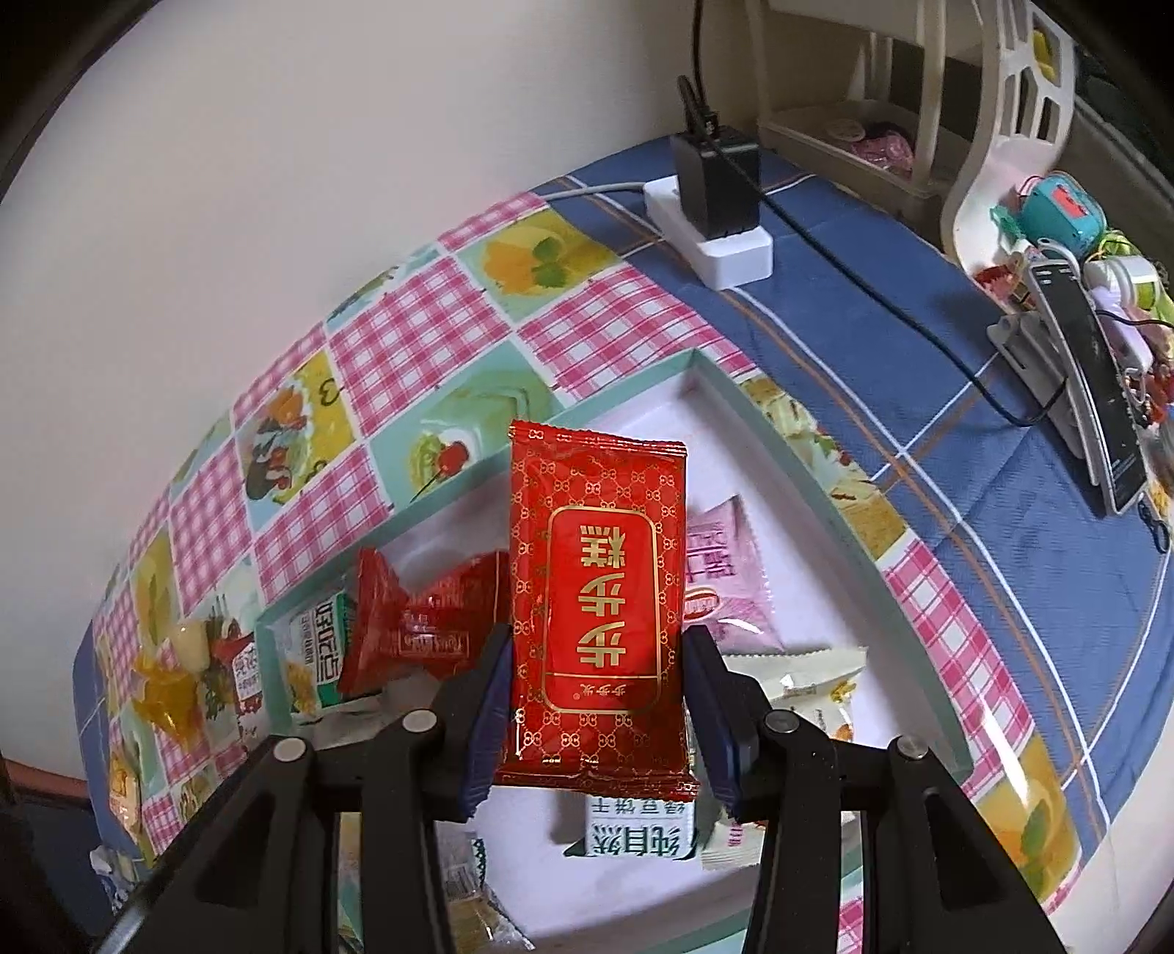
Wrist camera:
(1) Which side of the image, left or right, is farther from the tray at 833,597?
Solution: left
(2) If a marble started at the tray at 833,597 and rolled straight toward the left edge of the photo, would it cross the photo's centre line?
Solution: yes
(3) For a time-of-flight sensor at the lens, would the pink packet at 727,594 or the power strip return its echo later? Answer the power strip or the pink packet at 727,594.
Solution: the power strip
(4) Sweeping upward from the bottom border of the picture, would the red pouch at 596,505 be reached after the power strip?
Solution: no
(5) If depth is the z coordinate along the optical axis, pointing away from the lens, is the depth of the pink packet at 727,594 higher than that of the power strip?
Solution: no
